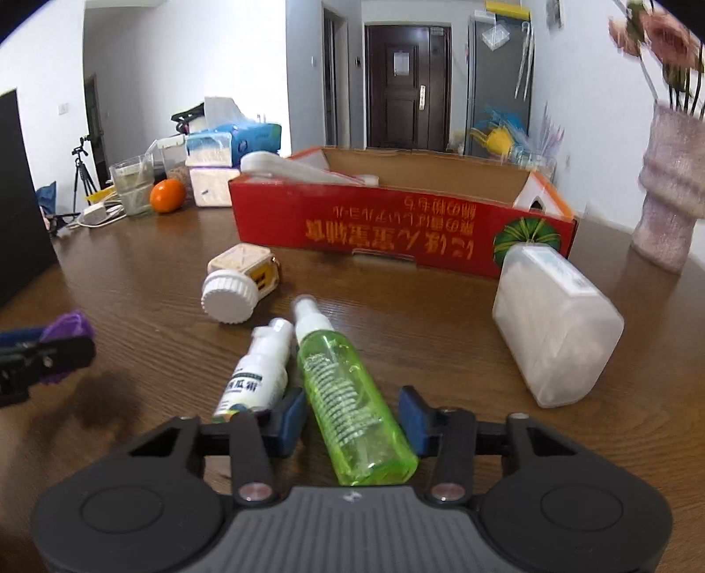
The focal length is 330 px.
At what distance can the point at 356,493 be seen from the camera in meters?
0.06

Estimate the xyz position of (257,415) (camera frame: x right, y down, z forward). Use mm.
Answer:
(-29, 29, 93)

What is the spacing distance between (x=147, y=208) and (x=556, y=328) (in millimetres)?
619

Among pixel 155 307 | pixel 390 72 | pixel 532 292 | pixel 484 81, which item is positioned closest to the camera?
pixel 532 292

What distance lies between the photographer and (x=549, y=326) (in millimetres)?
143

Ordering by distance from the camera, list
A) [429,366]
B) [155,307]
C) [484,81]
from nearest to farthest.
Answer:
[429,366] < [155,307] < [484,81]

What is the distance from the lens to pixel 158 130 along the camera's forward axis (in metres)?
2.62

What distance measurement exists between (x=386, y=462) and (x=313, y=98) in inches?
133.34

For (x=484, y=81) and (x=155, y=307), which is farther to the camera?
(x=484, y=81)

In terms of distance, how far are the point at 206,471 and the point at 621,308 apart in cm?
35.3

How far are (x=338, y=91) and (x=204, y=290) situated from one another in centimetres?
402.5

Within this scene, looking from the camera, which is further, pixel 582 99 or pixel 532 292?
pixel 582 99

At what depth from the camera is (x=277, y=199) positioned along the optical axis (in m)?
0.29

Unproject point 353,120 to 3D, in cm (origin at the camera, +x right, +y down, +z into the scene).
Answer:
(-1.1, -254.6, 367.1)

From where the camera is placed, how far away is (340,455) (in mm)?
106

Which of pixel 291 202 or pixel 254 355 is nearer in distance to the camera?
pixel 254 355

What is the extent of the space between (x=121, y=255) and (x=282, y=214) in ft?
0.80

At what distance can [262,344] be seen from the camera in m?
0.17

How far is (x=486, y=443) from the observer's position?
8.6 centimetres

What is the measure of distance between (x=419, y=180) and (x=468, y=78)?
264.2cm

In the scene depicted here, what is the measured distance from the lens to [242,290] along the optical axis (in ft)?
0.68

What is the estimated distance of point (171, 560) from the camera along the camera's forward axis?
0.03 meters

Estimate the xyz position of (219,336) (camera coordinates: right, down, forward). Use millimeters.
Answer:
(-95, 13, 218)
